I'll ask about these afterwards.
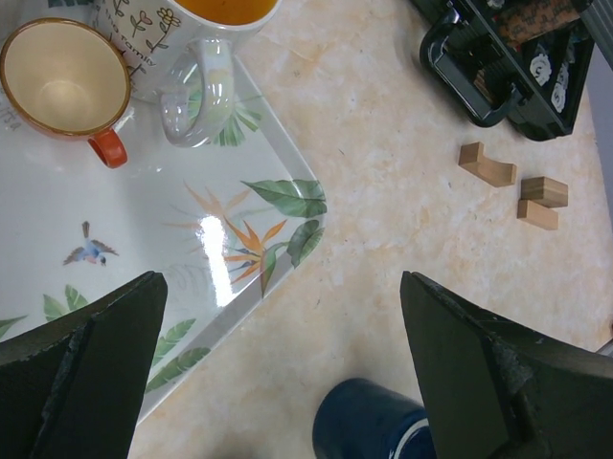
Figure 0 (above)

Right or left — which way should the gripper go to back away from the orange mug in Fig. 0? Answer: Right.
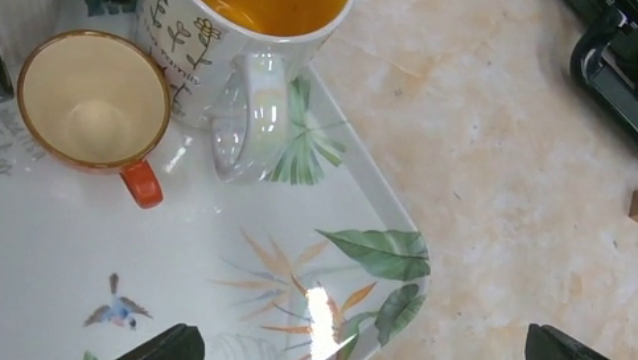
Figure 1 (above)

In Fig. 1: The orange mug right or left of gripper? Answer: Left.
